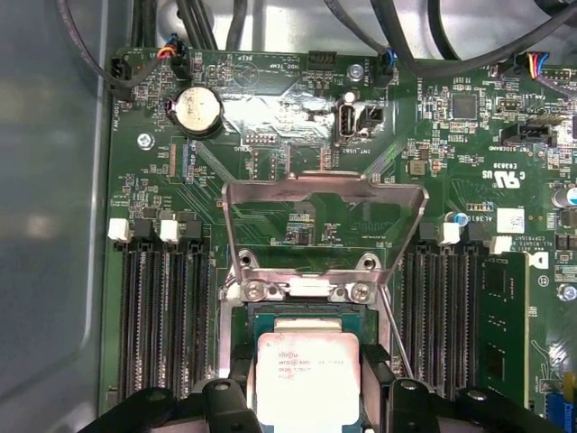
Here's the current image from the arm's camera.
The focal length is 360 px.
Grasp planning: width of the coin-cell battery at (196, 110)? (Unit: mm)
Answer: Roughly 24 mm.
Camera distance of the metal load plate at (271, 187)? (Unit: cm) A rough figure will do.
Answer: 16 cm.
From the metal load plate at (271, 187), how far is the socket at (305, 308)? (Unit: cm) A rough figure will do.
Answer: 6 cm or so.
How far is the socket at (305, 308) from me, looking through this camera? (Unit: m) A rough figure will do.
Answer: That's 0.16 m.
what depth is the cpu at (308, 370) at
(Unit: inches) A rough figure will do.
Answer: Depth: 6 in.
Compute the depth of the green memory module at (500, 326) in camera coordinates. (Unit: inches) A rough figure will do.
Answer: Somewhere near 6 in.
